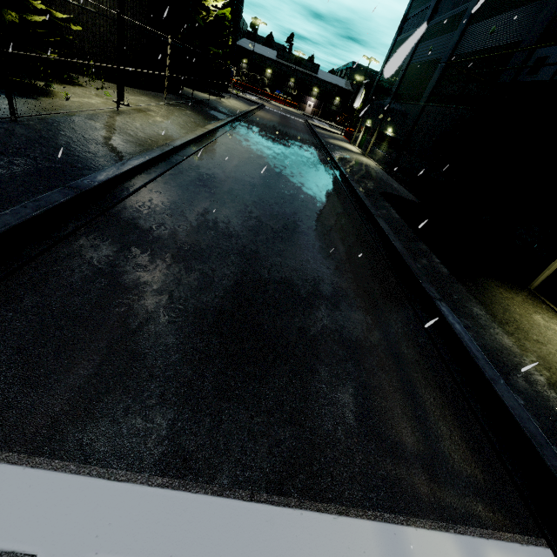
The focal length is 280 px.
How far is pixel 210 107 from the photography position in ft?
72.4

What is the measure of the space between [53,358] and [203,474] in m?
1.92

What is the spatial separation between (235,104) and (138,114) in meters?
22.4

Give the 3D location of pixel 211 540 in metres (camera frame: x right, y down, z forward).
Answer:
(-0.51, 2.00, 2.13)

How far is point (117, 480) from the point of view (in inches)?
88.1

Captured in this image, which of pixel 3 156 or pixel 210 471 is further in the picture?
pixel 3 156

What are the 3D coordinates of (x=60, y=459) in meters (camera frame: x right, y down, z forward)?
(-1.75, 1.45, 2.23)

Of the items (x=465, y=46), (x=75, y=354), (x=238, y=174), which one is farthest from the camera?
(x=465, y=46)

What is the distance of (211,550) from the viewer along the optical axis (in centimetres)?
209

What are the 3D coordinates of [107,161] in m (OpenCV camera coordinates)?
(-4.78, -3.27, 7.78)

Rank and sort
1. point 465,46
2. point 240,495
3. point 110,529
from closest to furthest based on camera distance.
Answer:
1. point 110,529
2. point 240,495
3. point 465,46

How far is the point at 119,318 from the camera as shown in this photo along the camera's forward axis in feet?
11.5

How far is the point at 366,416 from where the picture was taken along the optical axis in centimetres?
347

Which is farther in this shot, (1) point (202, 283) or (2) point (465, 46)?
(2) point (465, 46)

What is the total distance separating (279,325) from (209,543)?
8.56ft

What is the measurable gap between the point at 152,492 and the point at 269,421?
1214mm

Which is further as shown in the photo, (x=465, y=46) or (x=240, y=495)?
(x=465, y=46)

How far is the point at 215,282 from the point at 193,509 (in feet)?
9.95

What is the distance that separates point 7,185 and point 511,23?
865 inches

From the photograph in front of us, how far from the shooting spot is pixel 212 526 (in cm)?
220

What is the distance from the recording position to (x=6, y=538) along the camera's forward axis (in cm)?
183

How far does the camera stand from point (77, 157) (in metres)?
7.34

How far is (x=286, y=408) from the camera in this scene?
127 inches
